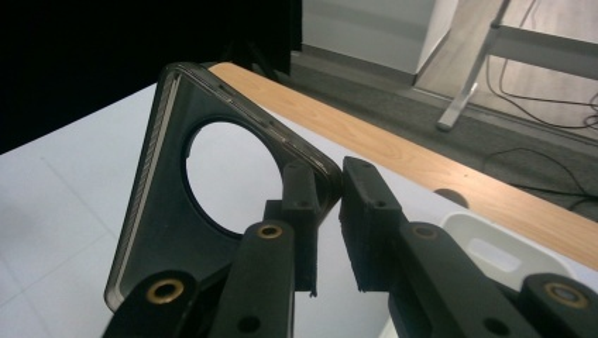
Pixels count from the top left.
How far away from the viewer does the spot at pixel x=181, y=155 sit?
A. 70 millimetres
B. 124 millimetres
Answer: B
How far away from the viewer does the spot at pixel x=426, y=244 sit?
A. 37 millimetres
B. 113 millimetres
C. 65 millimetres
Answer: C
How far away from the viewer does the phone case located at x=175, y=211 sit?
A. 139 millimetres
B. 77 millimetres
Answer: A
